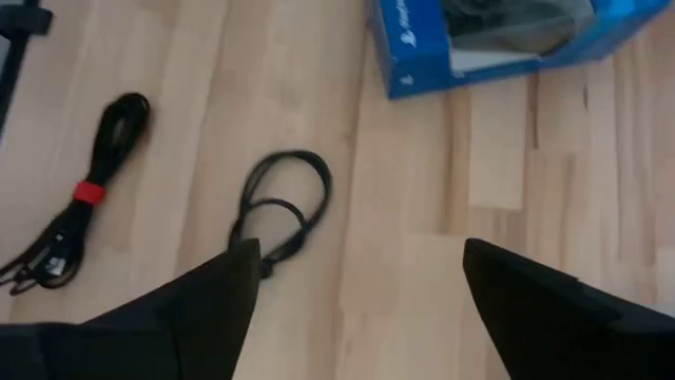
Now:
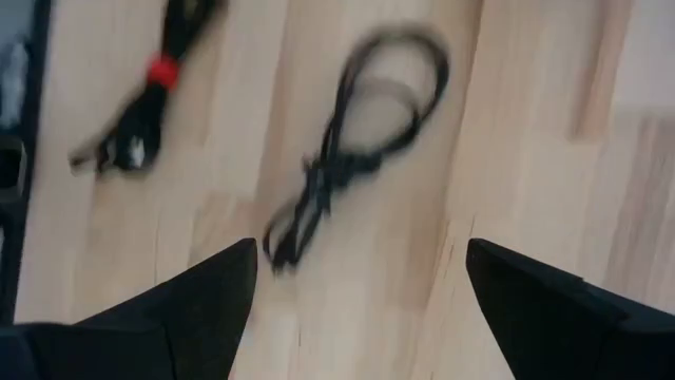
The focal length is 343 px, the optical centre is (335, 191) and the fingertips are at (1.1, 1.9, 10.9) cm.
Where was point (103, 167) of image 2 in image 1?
[21, 288]
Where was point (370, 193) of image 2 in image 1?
[269, 297]
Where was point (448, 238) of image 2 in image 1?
[345, 332]
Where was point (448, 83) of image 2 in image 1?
[333, 196]
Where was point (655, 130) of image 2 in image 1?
[505, 221]
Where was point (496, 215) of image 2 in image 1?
[384, 310]
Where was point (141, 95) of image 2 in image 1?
[69, 209]
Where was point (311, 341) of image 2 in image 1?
out of view
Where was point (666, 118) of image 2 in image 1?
[513, 211]
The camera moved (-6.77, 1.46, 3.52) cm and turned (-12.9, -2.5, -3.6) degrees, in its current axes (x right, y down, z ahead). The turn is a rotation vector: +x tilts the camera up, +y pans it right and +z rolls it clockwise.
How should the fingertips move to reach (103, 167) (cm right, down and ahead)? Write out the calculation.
Same point in image 1: (21, 288)
Lens distortion: small
Corrected for the turn = (21, 288) rotated by (12.9, 2.5, 3.6) degrees = (53, 188)
Disparity in x = 53 - 103 = -50 px
Pixels from centre = 53 - 335 = -282 px
Depth = (focal length * move right - pixels from centre * move ahead) / disparity = (343 * (-6.77) - (-282) * 3.52) / (-50) = (-2322.11 - (-992.64)) / (-50) = -1329.47 / (-50) = 26.6 cm
Right of the camera ≈ -18.2 cm
Down from the camera ≈ -1.9 cm
Offset = (right, down, depth) - fingertips = (-18.2, -1.9, 26.6) - (1.1, 1.9, 10.9) = (-19.3, -3.8, 15.7) cm
Between the fingers? no
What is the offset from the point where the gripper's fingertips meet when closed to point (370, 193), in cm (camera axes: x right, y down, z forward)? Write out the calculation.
Same point in image 1: (269, 297)
Lens distortion: small
Corrected for the turn = (269, 297) rotated by (12.9, 2.5, 3.6) degrees = (283, 213)
Disparity in x = 283 - 370 = -87 px
Pixels from centre = 283 - 335 = -52 px
Depth = (focal length * move right - pixels from centre * move ahead) / disparity = (343 * (-6.77) - (-52) * 3.52) / (-87) = (-2322.11 - (-183.04)) / (-87) = -2139.07 / (-87) = 24.6 cm
Right of the camera = (x - centre x) * depth / focal length = (370 - 335) * 24.6 / 343 = 2.5 cm
Down from the camera = (y - centre y) * depth / focal length = (193 - 191) * 24.6 / 343 = 0.1 cm
Offset = (right, down, depth) - fingertips = (2.5, 0.1, 24.6) - (1.1, 1.9, 10.9) = (1.4, -1.8, 13.7) cm
Between the fingers? no
